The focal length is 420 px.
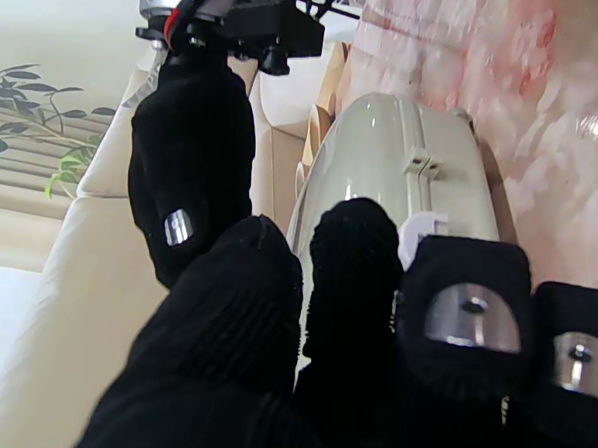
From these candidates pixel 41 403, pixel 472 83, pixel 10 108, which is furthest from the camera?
pixel 10 108

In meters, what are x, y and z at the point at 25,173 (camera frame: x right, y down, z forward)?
(-0.414, -0.076, 0.656)

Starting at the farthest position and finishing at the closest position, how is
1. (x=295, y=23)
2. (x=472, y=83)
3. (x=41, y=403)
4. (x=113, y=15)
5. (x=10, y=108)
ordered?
(x=113, y=15) → (x=10, y=108) → (x=41, y=403) → (x=472, y=83) → (x=295, y=23)

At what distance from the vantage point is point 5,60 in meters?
0.780

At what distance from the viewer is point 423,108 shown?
9.87 inches

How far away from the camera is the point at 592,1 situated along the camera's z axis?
21.5 centimetres

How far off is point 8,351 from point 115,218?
0.214 m

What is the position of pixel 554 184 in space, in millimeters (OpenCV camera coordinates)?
(131, -20, 213)

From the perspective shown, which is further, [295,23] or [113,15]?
[113,15]

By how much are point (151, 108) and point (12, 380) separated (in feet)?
1.396

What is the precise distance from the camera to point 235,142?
0.809 ft

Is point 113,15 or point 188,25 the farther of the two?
point 113,15

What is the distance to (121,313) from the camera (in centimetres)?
54.9

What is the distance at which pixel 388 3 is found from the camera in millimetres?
621

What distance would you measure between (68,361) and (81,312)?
2.40 inches

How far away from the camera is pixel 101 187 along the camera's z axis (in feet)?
2.151

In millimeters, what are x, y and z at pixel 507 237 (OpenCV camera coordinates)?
(120, 8, 240)

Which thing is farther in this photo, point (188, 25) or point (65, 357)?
point (65, 357)

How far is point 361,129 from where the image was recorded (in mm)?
233

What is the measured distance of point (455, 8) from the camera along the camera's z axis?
382mm

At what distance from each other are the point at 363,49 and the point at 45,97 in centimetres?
55.6

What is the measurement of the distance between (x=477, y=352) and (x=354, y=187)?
0.158 meters

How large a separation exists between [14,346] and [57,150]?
0.328m
